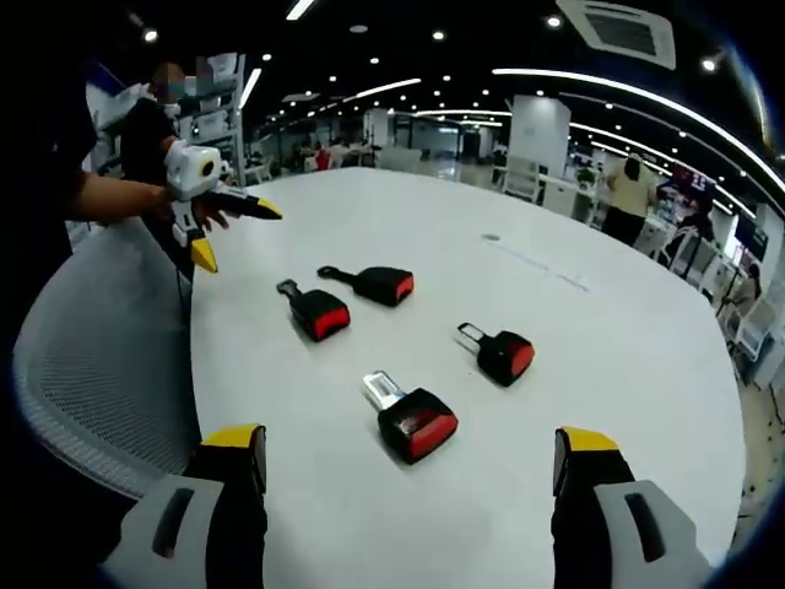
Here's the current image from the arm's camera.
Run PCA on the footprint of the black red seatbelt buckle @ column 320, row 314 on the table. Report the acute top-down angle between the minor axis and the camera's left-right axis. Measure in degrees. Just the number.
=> 49
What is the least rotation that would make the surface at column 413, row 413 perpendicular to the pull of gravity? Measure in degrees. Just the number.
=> 4
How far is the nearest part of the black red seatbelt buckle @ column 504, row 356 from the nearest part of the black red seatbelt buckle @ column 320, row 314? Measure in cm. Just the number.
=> 12.2
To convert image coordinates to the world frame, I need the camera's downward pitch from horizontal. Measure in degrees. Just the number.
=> 34
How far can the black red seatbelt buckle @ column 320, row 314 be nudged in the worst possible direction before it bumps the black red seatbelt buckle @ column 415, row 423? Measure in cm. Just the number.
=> 6.8
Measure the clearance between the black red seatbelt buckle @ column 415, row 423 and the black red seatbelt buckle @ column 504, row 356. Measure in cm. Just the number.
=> 7.3
